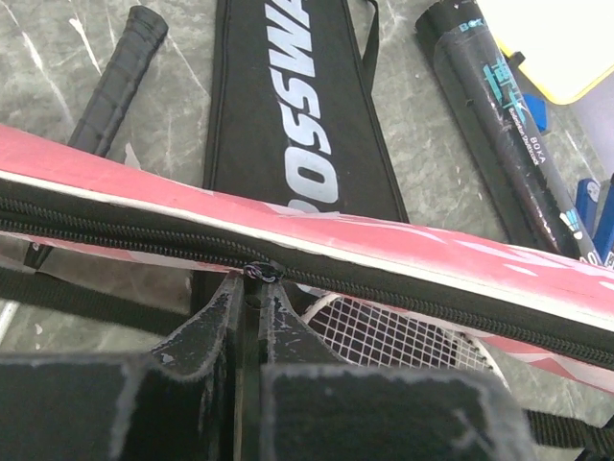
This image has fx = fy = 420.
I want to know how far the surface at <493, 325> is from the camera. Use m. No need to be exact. 0.15 m
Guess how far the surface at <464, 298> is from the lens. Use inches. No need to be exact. 6 in
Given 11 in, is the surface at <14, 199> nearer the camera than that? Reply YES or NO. YES
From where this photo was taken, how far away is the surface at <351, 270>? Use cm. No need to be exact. 15 cm
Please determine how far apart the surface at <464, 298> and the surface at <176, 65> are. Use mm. 304 mm
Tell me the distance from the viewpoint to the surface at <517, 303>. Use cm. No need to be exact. 15 cm
